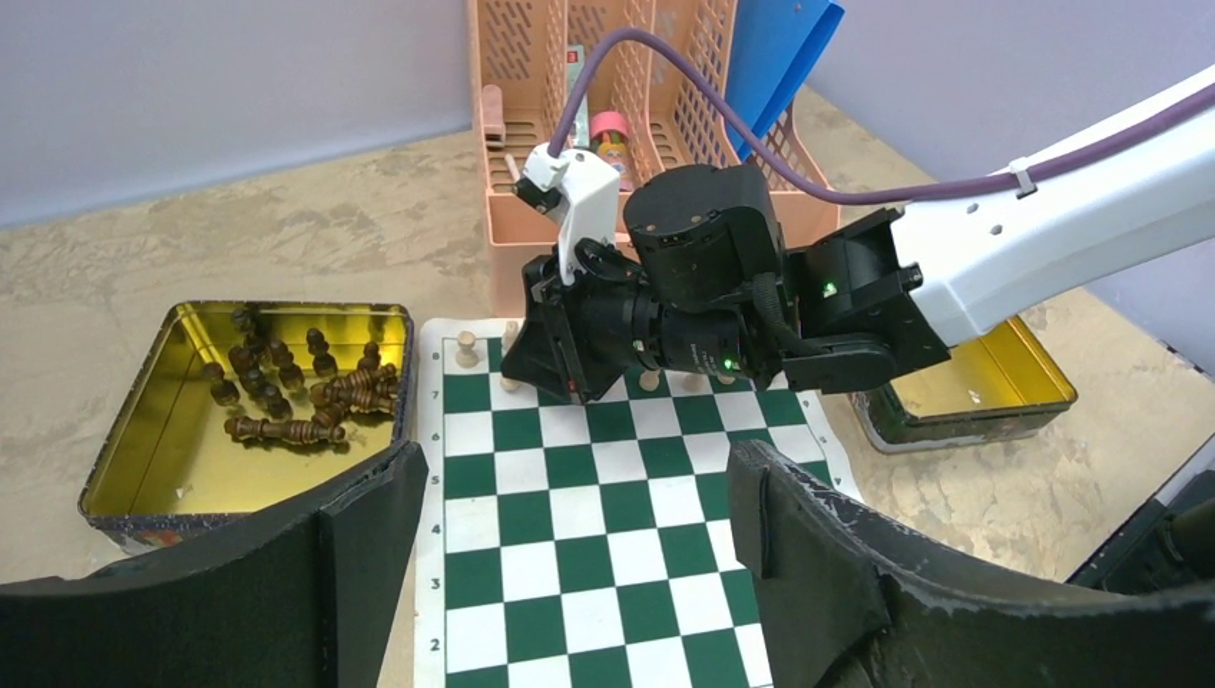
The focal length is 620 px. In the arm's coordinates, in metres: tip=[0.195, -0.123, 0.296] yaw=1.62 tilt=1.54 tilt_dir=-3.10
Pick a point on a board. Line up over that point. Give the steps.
Board: at (583, 594)
Where the gripper would land: below the picture
Gap right in the picture ≈ 0.023 m
Gap up in the picture ≈ 0.065 m
Picture right, in the arm's axes = (cos(yaw), sin(yaw)) = (cos(1.62), sin(1.62)) = (-0.049, 0.999)
Picture up, in the arm's axes = (-sin(yaw), cos(yaw)) = (-0.999, -0.049)
Move = gap right · picture right + gap up · picture up = 0.023 · (-0.049, 0.999) + 0.065 · (-0.999, -0.049) = (-0.066, 0.020) m
Target = tip + move = (0.195, -0.123) + (-0.066, 0.020) = (0.129, -0.103) m
Distance to move = √((-0.066)² + 0.020²) = 0.069 m
Already lined up (within 0.02 m)? 0.069 ≥ 0.02, so no
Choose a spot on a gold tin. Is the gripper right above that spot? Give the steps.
Gold tin: at (179, 479)
Where the gripper would land: below the picture
Gap right in the picture ≈ -0.253 m
Gap up in the picture ≈ 0.127 m
Picture right, in the arm's axes = (cos(yaw), sin(yaw)) = (cos(1.62), sin(1.62)) = (-0.049, 0.999)
Picture up, in the arm's axes = (-sin(yaw), cos(yaw)) = (-0.999, -0.049)
Move = gap right · picture right + gap up · picture up = -0.253 · (-0.049, 0.999) + 0.127 · (-0.999, -0.049) = (-0.114, -0.259) m
Target = tip + move = (0.195, -0.123) + (-0.114, -0.259) = (0.081, -0.382) m
Distance to move = √((-0.114)² + (-0.259)²) = 0.283 m
Lined up (within 0.02 m)? 0.283 ≥ 0.02, so no
